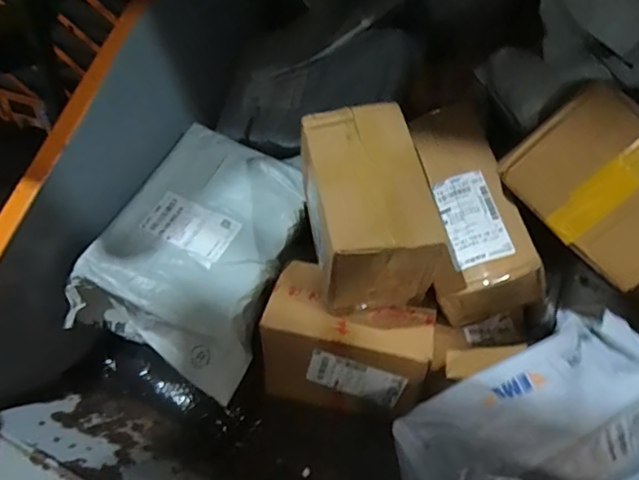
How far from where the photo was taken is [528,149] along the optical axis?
626 mm

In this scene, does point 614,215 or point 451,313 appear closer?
point 614,215

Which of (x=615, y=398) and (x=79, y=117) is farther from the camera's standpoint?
(x=79, y=117)

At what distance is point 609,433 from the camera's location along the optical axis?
550 millimetres

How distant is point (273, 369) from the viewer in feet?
2.422

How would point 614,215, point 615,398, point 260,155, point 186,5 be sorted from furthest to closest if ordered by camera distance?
point 186,5
point 260,155
point 614,215
point 615,398

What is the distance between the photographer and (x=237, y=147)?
819 millimetres

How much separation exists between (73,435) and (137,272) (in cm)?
21.6

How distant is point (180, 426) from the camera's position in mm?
700

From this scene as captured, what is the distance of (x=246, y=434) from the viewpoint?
721mm

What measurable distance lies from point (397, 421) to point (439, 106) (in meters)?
0.446

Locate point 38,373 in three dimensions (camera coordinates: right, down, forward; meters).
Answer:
(-0.400, 0.190, 0.729)

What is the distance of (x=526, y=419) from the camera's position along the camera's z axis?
1.789 ft

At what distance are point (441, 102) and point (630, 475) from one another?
1.726 ft

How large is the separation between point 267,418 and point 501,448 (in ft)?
1.101

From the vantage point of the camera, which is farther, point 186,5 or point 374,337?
point 186,5

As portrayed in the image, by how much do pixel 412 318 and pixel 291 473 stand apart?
0.855 ft

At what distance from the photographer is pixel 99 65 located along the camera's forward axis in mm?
641

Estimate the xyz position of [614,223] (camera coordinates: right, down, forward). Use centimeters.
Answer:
(34.2, -1.9, 61.8)

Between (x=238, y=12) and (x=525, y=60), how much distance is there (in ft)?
2.782

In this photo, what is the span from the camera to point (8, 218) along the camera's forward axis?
24.01 inches

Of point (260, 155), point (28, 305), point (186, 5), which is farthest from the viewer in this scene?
point (186, 5)

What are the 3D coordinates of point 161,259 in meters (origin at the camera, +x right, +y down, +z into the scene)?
(-0.214, 0.026, 0.698)
